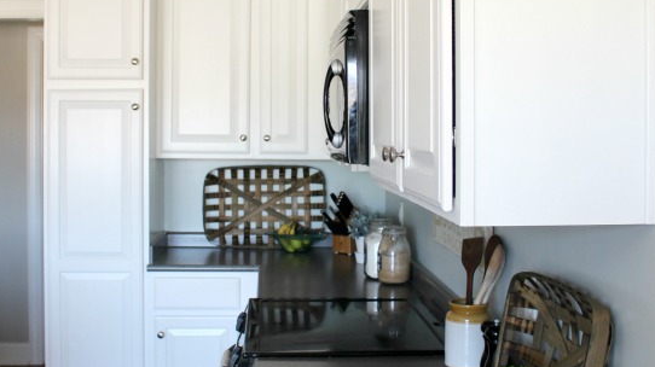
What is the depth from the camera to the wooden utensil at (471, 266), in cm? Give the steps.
Edge pixels: (474, 236), (465, 304)
True size parallel to the image plane ≈ 16.7 cm
Size in the image = √((474 − 465)² + (304 − 236)²) = 69 px
Focal length ≈ 740 px
Depth = focal length × true size / size in the image = 740 × 16.7 / 69 = 179.1 cm
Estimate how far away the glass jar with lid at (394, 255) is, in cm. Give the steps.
Edge pixels: (396, 225), (394, 285)
True size parallel to the image plane ≈ 22.8 cm
Size in the image = √((396 − 394)² + (285 − 225)²) = 60 px
Depth = focal length × true size / size in the image = 740 × 22.8 / 60 = 281.2 cm
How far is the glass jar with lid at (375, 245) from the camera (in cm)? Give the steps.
Edge pixels: (385, 217), (367, 278)
True size parallel to the image plane ≈ 25.0 cm
Size in the image = √((385 − 367)² + (278 − 217)²) = 64 px
Depth = focal length × true size / size in the image = 740 × 25.0 / 64 = 289.1 cm
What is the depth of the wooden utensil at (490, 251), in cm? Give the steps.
Edge pixels: (504, 244), (483, 270)
True size parallel to the image plane ≈ 8.0 cm
Size in the image = √((504 − 483)² + (270 − 244)²) = 33 px
Depth = focal length × true size / size in the image = 740 × 8.0 / 33 = 179.4 cm
